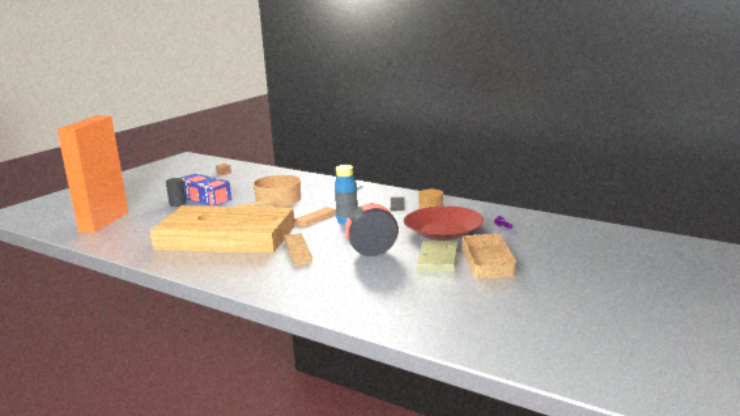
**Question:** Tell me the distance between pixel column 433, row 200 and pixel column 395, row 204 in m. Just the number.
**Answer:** 0.081

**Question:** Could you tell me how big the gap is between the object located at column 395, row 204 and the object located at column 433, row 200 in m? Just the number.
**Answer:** 0.027

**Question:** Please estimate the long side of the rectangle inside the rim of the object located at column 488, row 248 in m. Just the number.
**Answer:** 0.120

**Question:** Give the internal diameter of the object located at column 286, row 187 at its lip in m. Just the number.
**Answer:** 0.092

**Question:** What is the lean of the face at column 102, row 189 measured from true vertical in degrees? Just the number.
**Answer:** 0

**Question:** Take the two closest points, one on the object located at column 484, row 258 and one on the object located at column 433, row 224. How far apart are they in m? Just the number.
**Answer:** 0.013

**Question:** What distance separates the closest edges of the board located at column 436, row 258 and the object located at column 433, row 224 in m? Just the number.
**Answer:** 0.010

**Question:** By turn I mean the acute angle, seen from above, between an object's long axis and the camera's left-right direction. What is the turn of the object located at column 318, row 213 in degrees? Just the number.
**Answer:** 48

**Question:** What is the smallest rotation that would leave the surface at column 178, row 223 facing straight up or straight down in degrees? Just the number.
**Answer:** 0

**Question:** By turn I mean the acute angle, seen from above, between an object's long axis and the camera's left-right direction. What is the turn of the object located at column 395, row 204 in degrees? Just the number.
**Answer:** 88

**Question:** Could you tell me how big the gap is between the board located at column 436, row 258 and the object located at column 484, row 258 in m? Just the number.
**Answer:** 0.008

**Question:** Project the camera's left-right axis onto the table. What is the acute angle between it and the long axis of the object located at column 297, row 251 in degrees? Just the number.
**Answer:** 75

